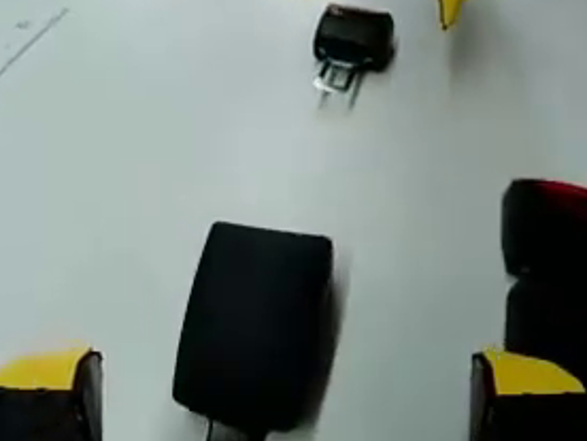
Which is closer: the spot at (351, 1), the spot at (388, 37)?
=> spot at (388, 37)
Say whether the spot at (390, 186) is located less than 40 cm from the camera that shot this.
=> Yes
Looking at this photo, what's the depth of the spot at (428, 35) (cm)? Just the number.
=> 30.7
